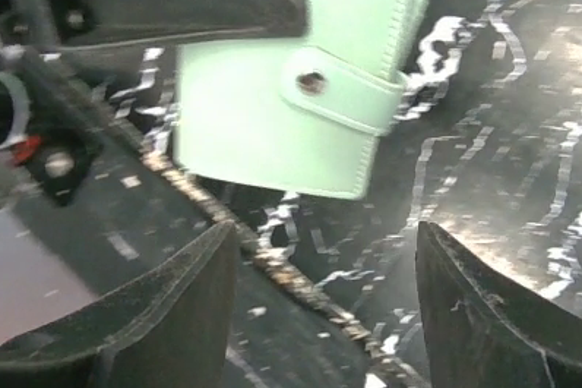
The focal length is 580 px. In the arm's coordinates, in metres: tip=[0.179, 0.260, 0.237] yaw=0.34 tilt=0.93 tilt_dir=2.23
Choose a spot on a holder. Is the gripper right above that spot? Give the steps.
Holder: at (300, 47)
Going straight down, the gripper lands at: (467, 194)
Gap right in the image ≈ -0.025 m
Gap up in the image ≈ 0.059 m
Image right, in the arm's axes = (cos(yaw), sin(yaw)) = (cos(0.34), sin(0.34)) = (0.943, 0.333)
Image up, in the arm's axes = (-sin(yaw), cos(yaw)) = (-0.333, 0.943)
Move = gap right × image right + gap up × image up = -0.025 × (0.943, 0.333) + 0.059 × (-0.333, 0.943) = (-0.043, 0.047) m
New position = tip + move = (0.179, 0.260) + (-0.043, 0.047) = (0.136, 0.307) m
Distance to move = √((-0.043)² + 0.047²) = 0.064 m
Lined up (within 0.02 m)? 0.064 ≥ 0.02, so no
